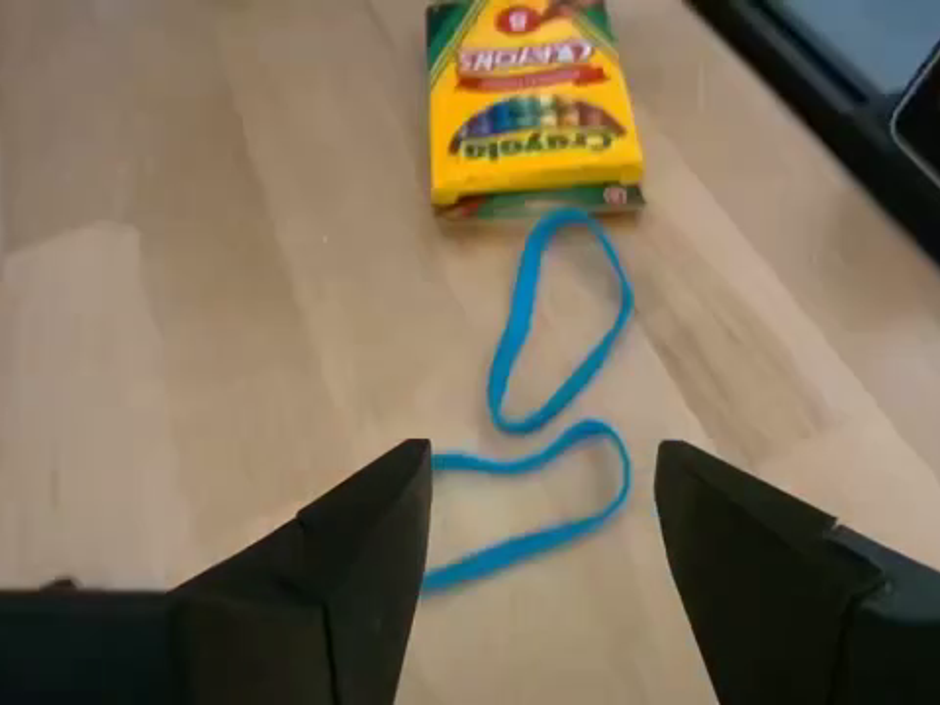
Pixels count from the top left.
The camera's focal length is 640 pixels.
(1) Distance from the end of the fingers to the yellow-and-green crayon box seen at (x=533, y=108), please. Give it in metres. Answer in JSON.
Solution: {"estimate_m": 0.157}
